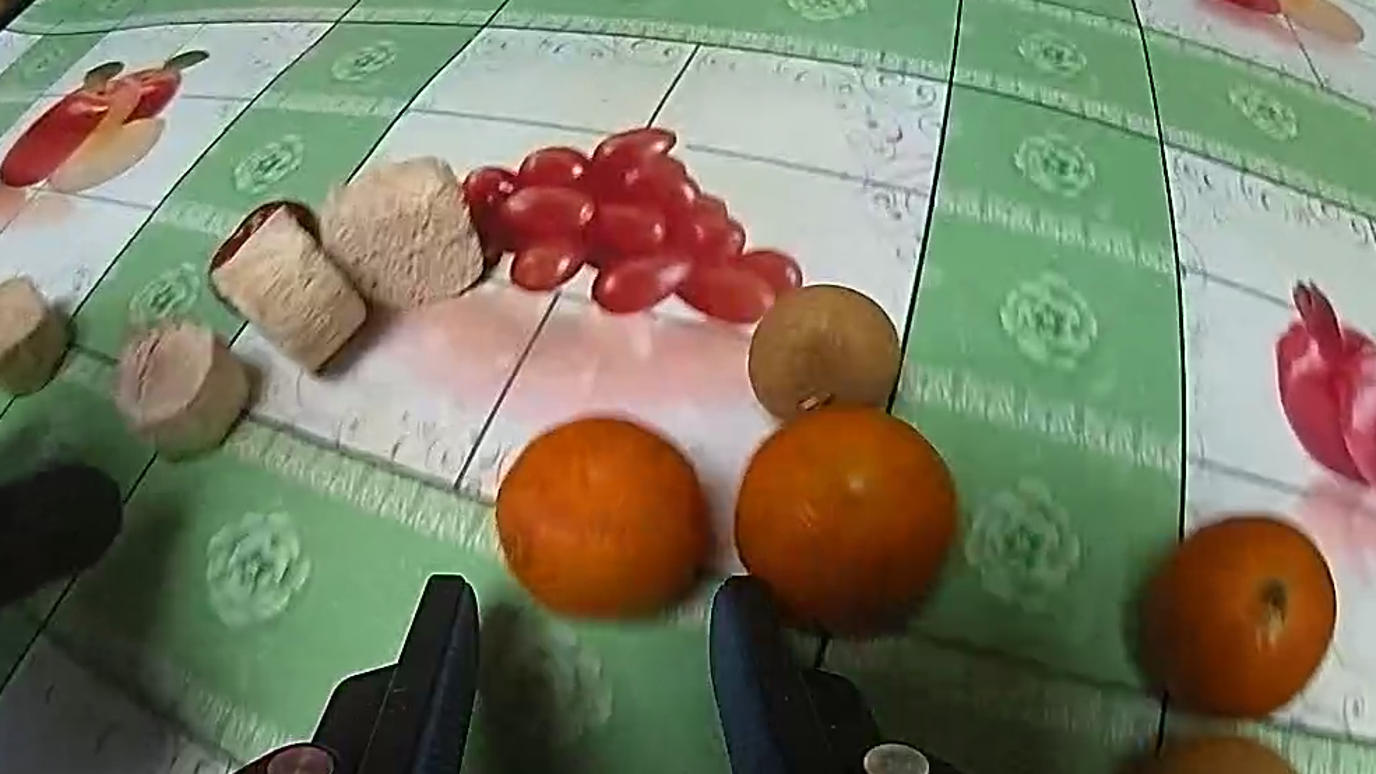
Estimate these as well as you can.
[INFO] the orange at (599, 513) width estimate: 3.1 centimeters.
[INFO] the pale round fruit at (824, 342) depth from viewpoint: 13.1 centimeters.
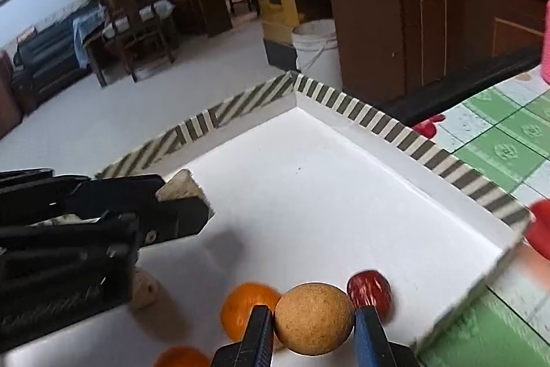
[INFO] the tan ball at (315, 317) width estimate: 2.6 centimeters.
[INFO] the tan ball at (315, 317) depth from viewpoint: 11.1 centimeters.
